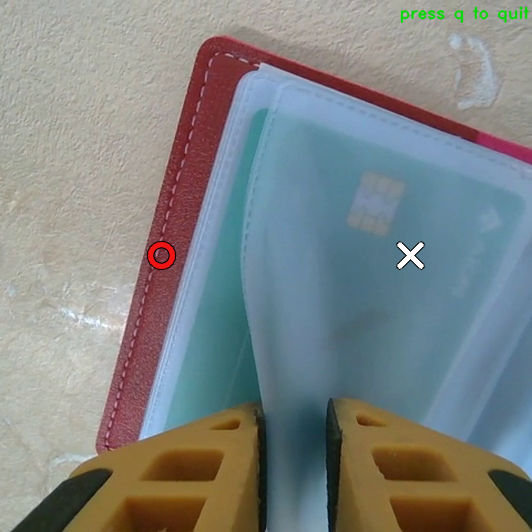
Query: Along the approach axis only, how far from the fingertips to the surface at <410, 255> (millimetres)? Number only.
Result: 17
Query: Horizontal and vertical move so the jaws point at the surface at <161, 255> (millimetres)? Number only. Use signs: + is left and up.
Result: [+33, +28]
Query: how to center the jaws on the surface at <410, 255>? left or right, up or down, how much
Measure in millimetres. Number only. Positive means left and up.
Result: [-24, +31]
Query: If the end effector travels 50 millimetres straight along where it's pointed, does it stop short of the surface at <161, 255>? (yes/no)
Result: no
